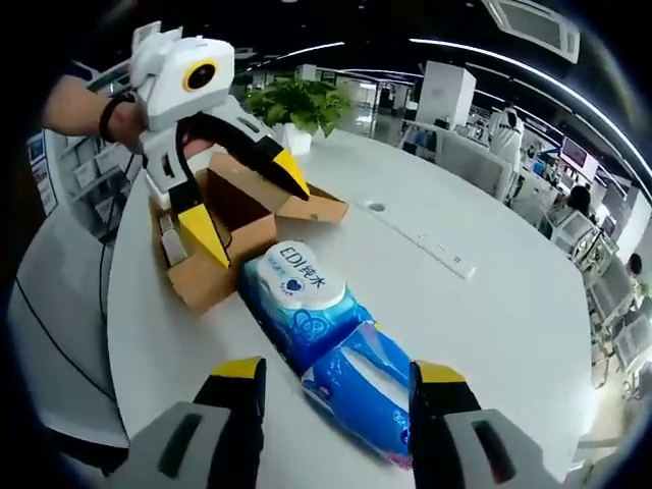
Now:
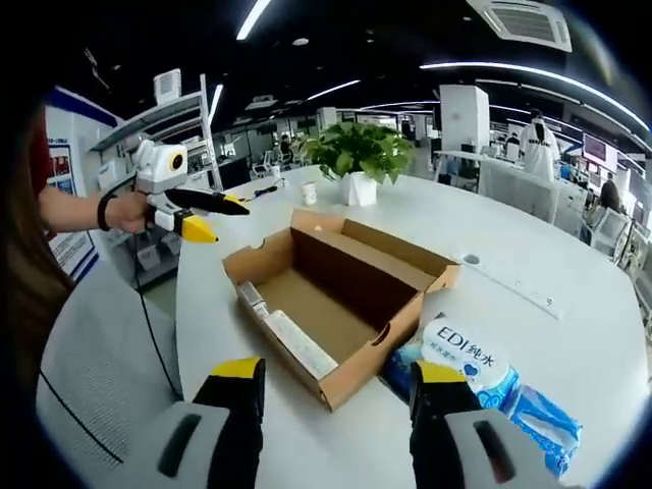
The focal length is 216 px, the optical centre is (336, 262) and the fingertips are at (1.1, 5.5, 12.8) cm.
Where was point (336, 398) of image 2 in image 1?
[192, 296]
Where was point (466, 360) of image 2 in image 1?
[294, 276]
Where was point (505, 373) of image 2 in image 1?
[337, 299]
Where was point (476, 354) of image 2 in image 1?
[308, 273]
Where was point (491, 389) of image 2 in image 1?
[314, 311]
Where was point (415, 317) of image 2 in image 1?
[268, 238]
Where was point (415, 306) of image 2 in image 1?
[266, 226]
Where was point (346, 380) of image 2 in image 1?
[197, 279]
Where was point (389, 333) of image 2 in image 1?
[234, 244]
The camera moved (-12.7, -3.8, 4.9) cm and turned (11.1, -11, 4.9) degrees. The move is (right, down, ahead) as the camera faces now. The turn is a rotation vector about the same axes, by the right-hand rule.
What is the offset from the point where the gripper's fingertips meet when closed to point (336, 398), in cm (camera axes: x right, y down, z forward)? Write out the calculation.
Match in image 1: (192, 296)
Lens distortion: too large to triangulate
Estimated depth: about 18.7 cm
Right of the camera: about 0.0 cm
Down from the camera: about 13.8 cm
Offset = (right, down, depth) - fingertips = (0.0, 13.8, 18.7) - (1.1, 5.5, 12.8) = (-1.1, 8.3, 5.9) cm
Is that point where the fingertips would close? no
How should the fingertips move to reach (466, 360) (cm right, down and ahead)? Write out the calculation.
Match in image 1: (294, 276)
Lens distortion: too large to triangulate
Estimated depth: about 17.0 cm
Right of the camera: about 12.9 cm
Down from the camera: about 9.7 cm
Offset = (right, down, depth) - fingertips = (12.9, 9.7, 17.0) - (1.1, 5.5, 12.8) = (11.8, 4.2, 4.2) cm
Is that point where the fingertips would close? no
